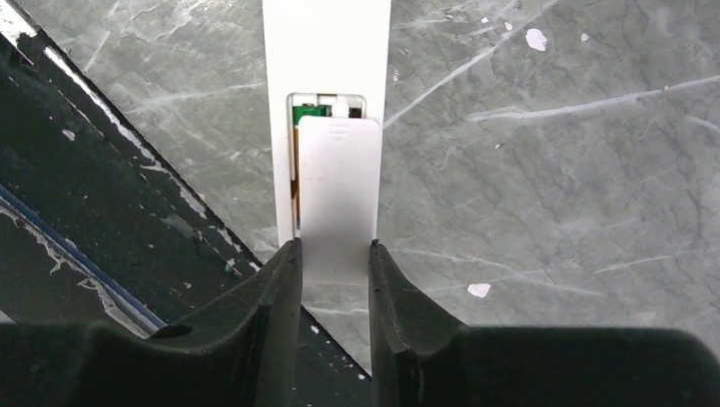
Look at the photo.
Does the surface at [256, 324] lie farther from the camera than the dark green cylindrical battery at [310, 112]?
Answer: No
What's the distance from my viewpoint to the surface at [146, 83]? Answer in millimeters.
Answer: Around 147 millimeters
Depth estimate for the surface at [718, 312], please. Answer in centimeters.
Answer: Around 20.0 centimeters
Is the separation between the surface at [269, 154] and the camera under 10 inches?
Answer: Yes
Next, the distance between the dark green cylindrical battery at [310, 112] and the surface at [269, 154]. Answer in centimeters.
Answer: Around 3.7 centimeters
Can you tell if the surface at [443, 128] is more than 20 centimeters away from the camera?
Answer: No
